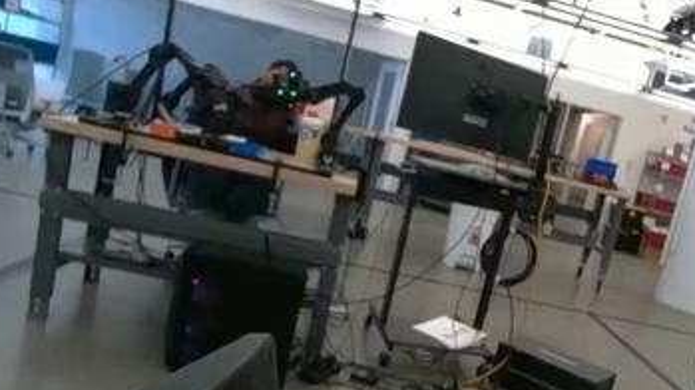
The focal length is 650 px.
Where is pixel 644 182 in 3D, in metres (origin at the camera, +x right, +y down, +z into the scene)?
(2.302, -0.111, 4.791)

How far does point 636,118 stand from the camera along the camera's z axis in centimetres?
478.4

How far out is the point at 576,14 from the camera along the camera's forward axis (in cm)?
472.1

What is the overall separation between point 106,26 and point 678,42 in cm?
421.6

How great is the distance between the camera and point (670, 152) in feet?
15.604

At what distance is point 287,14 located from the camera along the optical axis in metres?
4.996

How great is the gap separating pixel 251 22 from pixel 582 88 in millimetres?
2510

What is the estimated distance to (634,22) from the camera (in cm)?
464.5

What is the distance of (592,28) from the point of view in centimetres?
471.4

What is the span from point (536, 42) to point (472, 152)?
2.613 metres

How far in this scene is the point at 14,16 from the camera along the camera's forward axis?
524.4 centimetres

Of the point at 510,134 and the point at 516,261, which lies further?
the point at 516,261

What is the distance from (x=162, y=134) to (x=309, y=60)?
2991mm

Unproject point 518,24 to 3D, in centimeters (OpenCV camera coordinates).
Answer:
(129.2, -127.3, 485.1)

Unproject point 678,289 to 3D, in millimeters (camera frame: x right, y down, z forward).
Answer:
(2288, 644, 4179)

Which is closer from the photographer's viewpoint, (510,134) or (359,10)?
(510,134)

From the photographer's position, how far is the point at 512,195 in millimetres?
2542

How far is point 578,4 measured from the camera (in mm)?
4729

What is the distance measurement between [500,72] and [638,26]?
264.5cm

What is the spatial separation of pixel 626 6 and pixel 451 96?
114.76 inches
